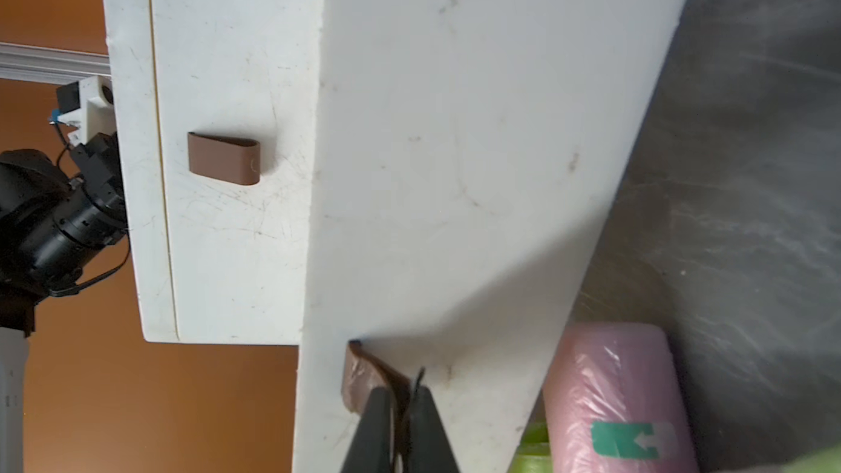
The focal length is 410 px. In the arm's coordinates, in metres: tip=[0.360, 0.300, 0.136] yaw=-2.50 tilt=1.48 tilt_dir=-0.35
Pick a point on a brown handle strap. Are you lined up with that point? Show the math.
Brown handle strap: pixel (357, 376)
Going straight down, the gripper lands at: (836, 418)
Error right in the image ≈ -0.006 m
Error up in the image ≈ 0.007 m
Image right, in the arm's axes = (cos(yaw), sin(yaw)) = (cos(-2.50), sin(-2.50)) = (-0.801, -0.598)
Image up, in the arm's axes = (-sin(yaw), cos(yaw)) = (0.598, -0.801)
Move = error right × image right + error up × image up = -0.006 × (-0.801, -0.598) + 0.007 × (0.598, -0.801) = (0.009, -0.002) m
Target = tip + move = (0.360, 0.300) + (0.009, -0.002) = (0.369, 0.298) m
Length of the move = √(0.009² + (-0.002)²) = 0.009 m
Lined up (within 0.02 m)? 0.009 < 0.02, so yes
